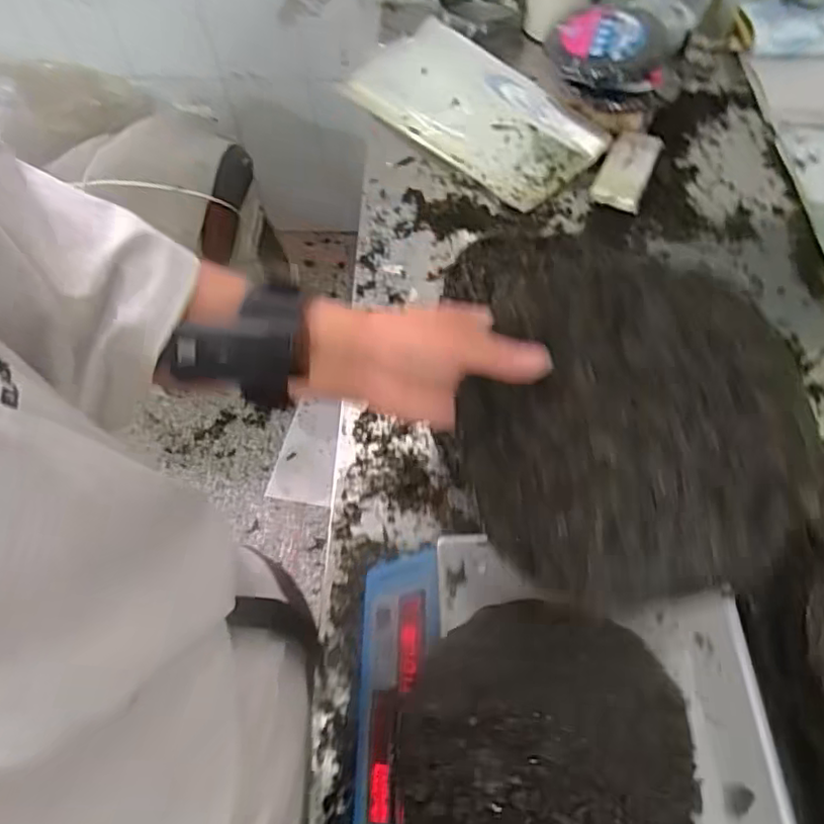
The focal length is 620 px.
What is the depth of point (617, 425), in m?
0.347
